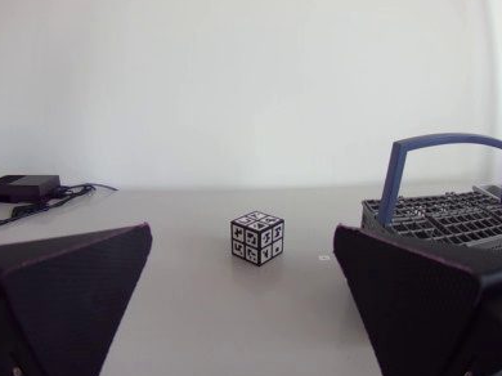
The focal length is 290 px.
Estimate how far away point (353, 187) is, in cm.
80.3
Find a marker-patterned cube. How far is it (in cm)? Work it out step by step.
Position in the image: (256, 227)
Edge pixels: (232, 238), (283, 238)
Apparent span = 283 - 232 = 51 px
True span ≈ 8.1 cm
Depth = focal length × true span / apparent span = 290 × 8.1 / 51 = 46.1 cm
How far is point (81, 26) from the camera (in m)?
0.710
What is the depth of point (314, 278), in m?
0.385
